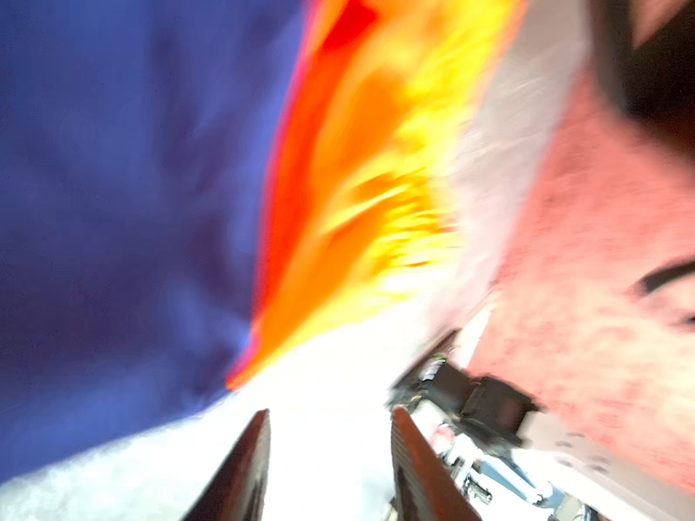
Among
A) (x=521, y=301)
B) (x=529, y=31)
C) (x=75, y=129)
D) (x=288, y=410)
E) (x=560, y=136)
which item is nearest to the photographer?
(x=75, y=129)

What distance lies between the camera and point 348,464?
40.3 cm

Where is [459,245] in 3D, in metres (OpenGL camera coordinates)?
(0.147, 0.018, -0.398)

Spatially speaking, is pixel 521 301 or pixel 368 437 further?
pixel 521 301

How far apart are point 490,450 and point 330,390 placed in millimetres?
240

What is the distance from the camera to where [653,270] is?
0.521 m

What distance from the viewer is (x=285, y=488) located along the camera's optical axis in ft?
0.927

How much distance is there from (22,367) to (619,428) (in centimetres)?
86.0

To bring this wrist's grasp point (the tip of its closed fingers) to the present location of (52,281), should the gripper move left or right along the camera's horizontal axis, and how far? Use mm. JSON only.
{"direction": "left", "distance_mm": 70}

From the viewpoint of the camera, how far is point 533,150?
491 millimetres

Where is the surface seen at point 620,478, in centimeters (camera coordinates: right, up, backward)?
(26.7, -20.0, -30.5)

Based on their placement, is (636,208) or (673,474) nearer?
(636,208)

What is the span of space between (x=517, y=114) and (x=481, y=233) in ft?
0.502

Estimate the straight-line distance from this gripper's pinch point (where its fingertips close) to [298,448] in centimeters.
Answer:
21.2

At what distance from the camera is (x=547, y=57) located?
0.367 meters

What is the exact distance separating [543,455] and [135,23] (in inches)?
17.77

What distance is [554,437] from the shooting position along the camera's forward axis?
0.344 m

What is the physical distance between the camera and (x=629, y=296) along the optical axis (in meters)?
0.549

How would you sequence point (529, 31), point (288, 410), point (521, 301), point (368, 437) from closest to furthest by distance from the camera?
point (288, 410), point (529, 31), point (368, 437), point (521, 301)

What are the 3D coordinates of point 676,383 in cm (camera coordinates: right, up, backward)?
(55.9, -19.6, -53.6)

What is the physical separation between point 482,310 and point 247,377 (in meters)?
0.684

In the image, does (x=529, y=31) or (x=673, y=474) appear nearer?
(x=529, y=31)

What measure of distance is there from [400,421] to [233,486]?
4.6 centimetres

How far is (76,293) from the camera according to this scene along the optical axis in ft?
0.245

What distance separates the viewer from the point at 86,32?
0.059 meters

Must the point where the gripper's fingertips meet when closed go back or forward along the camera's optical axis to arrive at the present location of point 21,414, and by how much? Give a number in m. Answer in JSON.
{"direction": "back", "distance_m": 0.019}

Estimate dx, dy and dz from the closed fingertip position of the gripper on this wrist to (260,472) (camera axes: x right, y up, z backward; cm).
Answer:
(-1.8, -0.5, 1.4)
